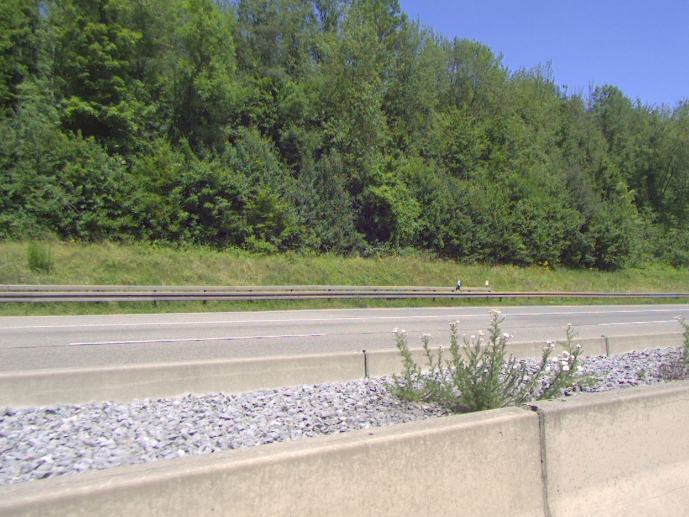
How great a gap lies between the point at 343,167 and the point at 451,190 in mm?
8240

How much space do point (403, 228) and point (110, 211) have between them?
62.5 feet

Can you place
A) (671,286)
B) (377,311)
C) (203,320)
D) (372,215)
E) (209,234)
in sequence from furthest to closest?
1. (671,286)
2. (372,215)
3. (209,234)
4. (377,311)
5. (203,320)

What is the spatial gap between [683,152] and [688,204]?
18.7 feet

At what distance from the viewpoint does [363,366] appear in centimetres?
467

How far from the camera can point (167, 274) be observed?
2410cm

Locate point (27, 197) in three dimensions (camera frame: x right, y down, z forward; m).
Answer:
(-14.51, -2.68, 24.32)

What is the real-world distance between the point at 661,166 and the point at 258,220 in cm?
5524

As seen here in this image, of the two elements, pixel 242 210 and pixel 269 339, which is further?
pixel 242 210

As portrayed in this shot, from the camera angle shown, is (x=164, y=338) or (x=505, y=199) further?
(x=505, y=199)

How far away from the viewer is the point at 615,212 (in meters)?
49.2

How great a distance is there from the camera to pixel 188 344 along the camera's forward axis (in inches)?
405

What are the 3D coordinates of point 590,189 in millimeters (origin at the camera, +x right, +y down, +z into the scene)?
(23328, -6291, 53299)

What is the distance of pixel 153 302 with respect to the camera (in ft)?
65.3

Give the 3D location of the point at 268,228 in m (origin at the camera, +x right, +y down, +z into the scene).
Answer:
(-4.29, -1.62, 30.52)

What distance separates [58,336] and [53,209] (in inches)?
609

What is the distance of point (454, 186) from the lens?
39713 millimetres

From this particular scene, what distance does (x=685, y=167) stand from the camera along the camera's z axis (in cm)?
6274

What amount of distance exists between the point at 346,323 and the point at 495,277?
941 inches

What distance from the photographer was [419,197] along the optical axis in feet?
127

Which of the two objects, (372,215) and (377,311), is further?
(372,215)

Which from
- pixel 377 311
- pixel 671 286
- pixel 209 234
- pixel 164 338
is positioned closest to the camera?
pixel 164 338

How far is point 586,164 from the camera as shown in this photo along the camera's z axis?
182 ft
